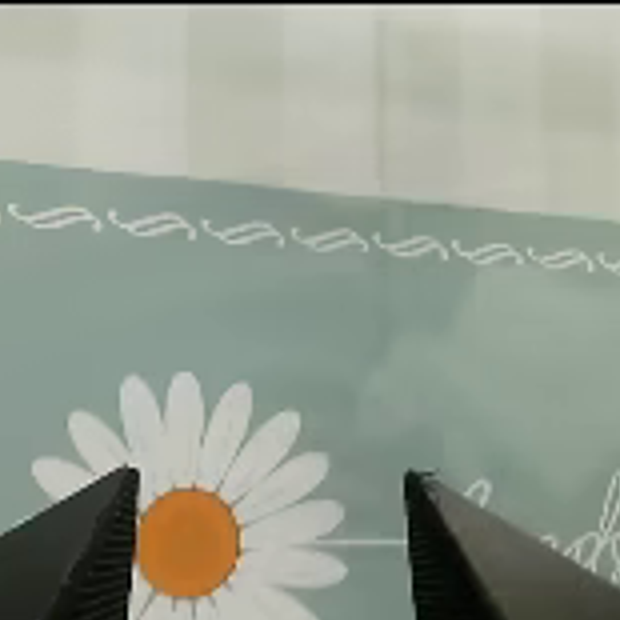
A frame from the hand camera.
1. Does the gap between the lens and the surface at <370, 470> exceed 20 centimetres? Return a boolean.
True
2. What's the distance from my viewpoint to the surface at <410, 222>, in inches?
15 inches
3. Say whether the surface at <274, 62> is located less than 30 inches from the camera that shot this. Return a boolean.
True
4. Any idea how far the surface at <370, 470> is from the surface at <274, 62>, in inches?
6 inches
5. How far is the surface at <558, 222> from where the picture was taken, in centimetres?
41 centimetres
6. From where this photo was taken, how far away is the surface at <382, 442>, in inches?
14 inches
